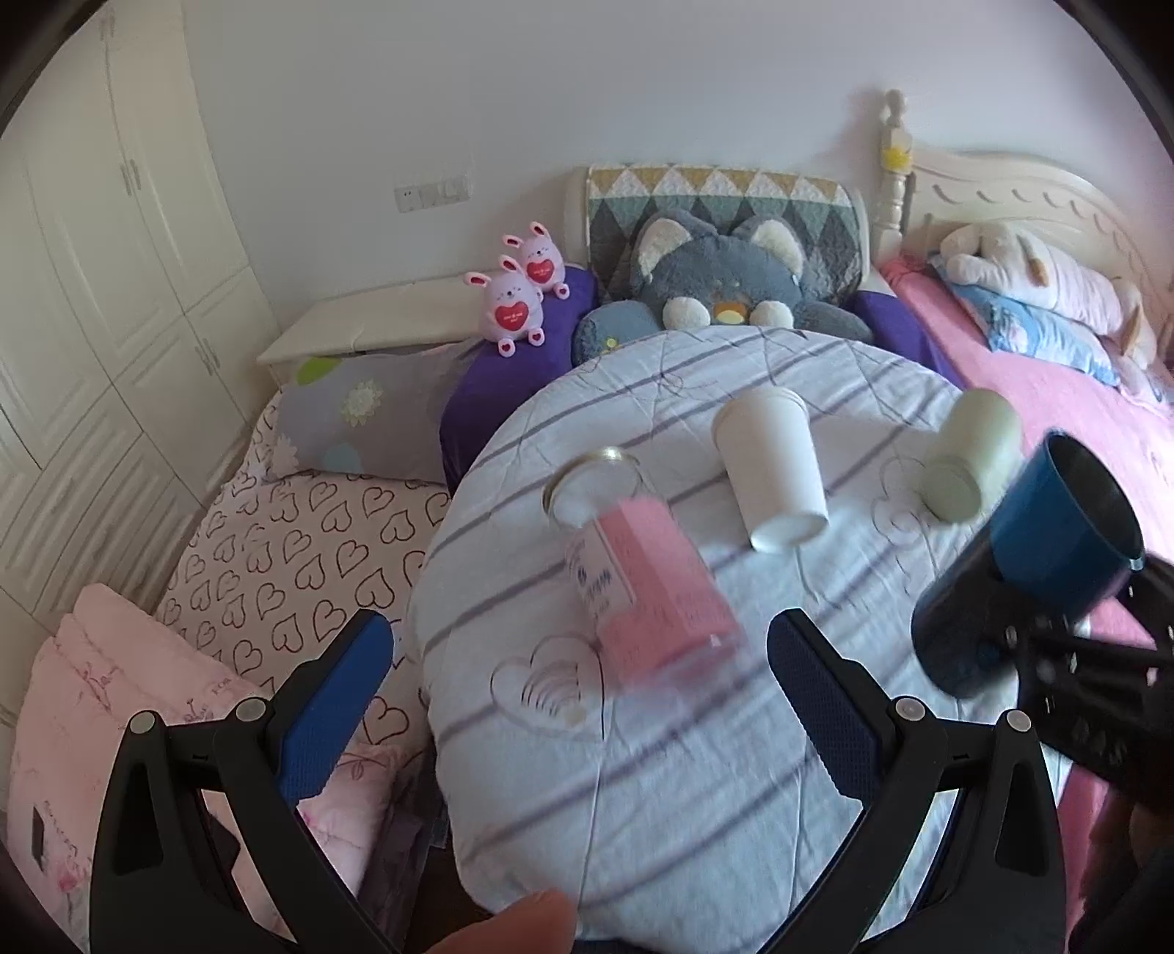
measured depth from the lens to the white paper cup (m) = 0.254
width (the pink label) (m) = 0.062
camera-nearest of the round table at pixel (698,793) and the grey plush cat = round table
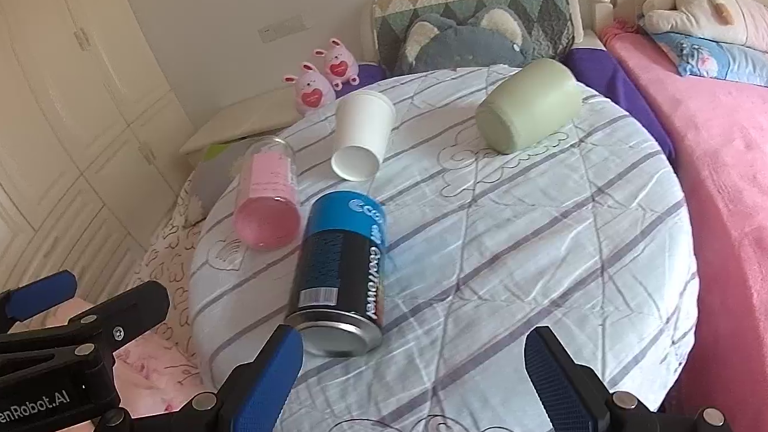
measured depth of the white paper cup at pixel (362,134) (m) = 0.345
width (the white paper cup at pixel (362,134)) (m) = 0.060
